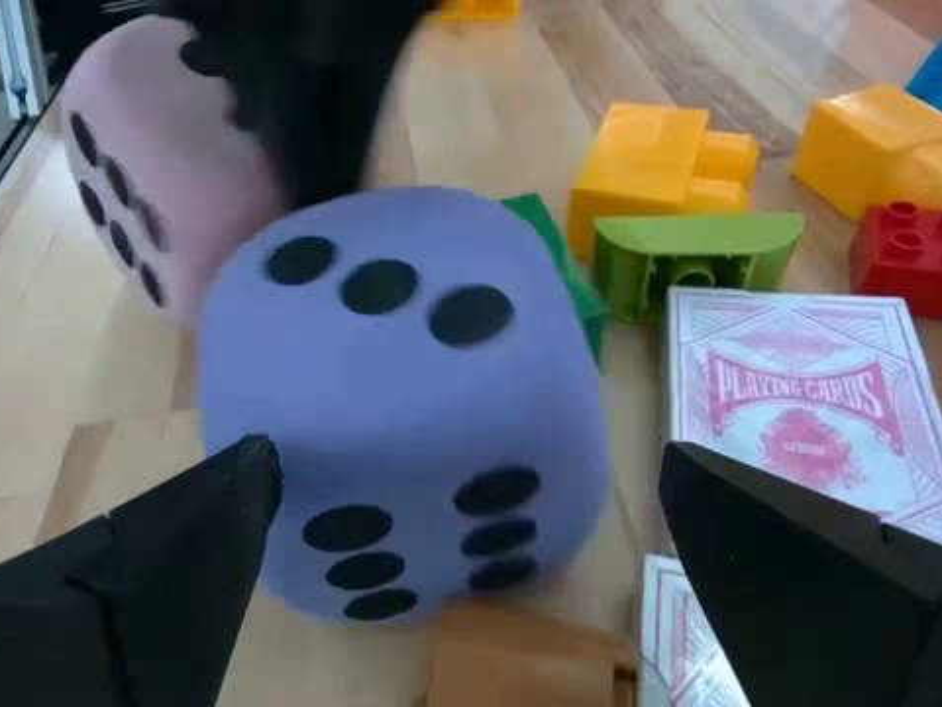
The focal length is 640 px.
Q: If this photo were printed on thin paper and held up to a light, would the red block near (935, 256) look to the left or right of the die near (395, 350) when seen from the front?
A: right
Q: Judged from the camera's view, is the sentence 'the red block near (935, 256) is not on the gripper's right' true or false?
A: false
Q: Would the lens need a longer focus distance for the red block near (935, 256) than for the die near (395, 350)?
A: yes
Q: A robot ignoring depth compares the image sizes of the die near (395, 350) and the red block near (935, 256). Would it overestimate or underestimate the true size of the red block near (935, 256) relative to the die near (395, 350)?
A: underestimate
